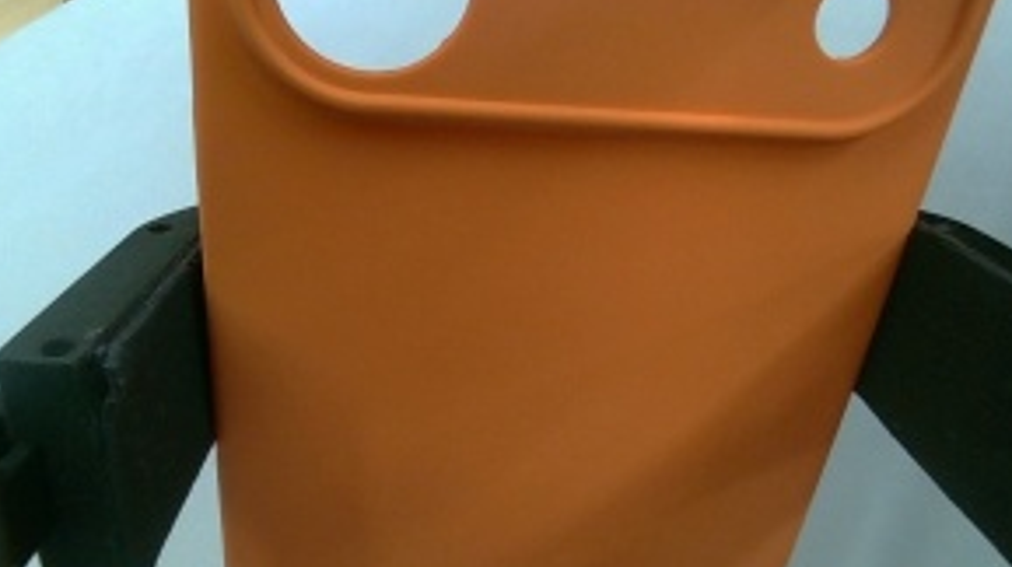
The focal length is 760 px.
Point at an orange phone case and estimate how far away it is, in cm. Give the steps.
Pixel: (558, 236)
Edges: (204, 234), (905, 234)
Apparent span = 905 - 204 = 701 px
Real span: about 7.1 cm
Depth = focal length * real span / apparent span = 760 * 7.1 / 701 = 7.7 cm
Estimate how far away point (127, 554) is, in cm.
6.8
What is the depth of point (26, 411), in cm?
6.3
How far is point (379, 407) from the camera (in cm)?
7.9
